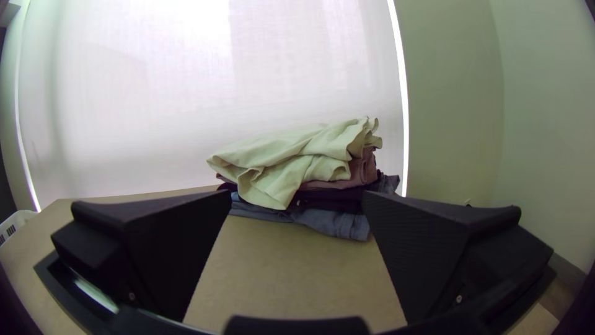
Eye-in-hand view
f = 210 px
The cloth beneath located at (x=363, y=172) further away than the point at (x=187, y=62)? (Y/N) N
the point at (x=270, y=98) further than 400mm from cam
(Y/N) Y
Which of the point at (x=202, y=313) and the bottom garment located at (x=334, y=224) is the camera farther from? the bottom garment located at (x=334, y=224)
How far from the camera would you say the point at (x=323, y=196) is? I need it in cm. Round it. 31cm
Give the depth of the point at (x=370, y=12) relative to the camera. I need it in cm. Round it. 61cm
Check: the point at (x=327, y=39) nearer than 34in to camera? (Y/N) Y
